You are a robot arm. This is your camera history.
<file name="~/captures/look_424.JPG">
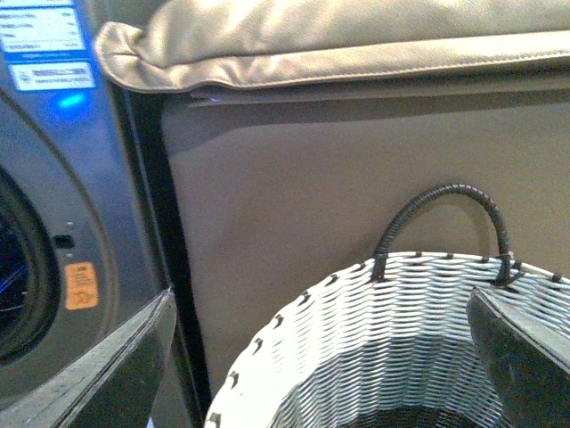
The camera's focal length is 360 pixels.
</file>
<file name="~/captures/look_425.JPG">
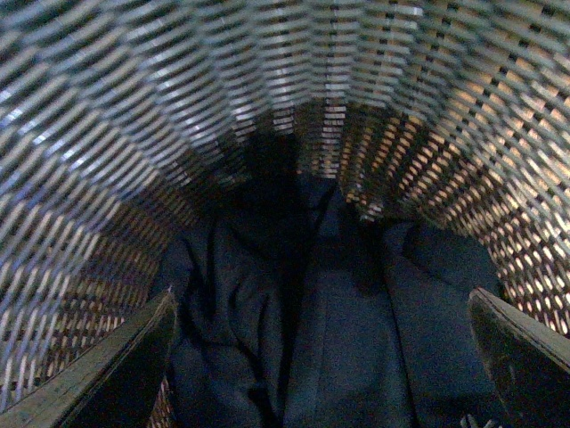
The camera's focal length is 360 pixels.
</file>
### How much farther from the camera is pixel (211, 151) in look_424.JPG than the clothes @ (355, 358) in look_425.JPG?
9.3 cm.

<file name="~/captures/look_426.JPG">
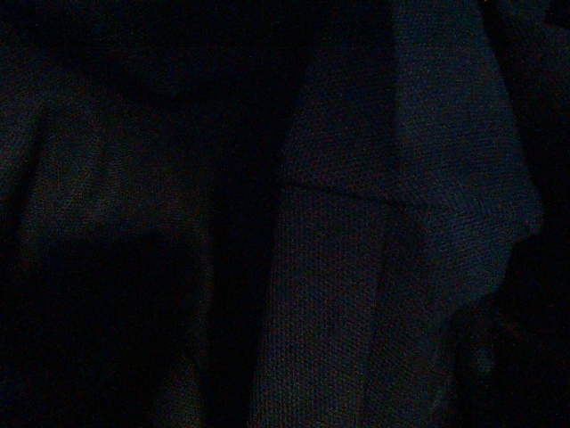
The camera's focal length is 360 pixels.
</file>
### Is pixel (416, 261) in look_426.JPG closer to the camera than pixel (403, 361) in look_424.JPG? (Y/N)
Y.

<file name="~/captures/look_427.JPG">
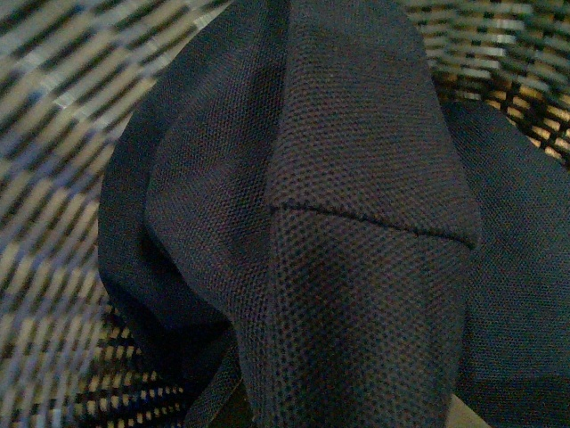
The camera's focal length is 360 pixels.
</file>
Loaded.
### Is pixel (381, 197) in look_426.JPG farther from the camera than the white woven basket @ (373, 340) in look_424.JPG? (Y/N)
N.

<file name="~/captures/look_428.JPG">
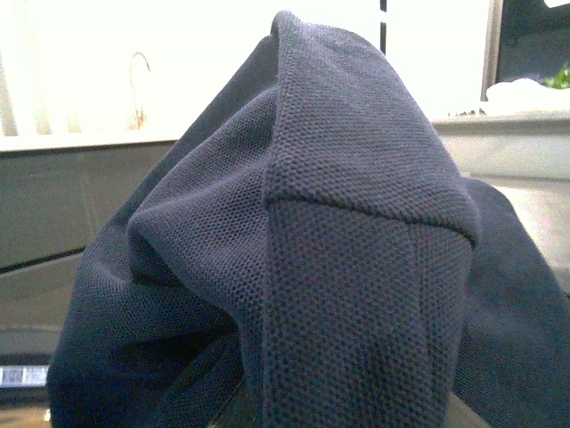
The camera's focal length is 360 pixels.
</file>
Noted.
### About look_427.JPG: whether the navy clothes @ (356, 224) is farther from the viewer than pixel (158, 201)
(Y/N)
N.

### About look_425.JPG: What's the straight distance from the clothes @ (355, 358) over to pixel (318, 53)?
21.4 cm.

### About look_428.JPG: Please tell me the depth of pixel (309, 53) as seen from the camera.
8.0 cm.

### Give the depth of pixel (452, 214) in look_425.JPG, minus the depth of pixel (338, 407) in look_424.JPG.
-15.7 cm.

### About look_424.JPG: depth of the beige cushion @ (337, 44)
29.3 cm.

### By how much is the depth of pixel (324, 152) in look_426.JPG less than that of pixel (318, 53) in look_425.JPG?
17.8 cm.

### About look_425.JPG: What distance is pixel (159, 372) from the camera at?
9.3 cm.

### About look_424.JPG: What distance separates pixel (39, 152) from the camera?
31.9 cm.

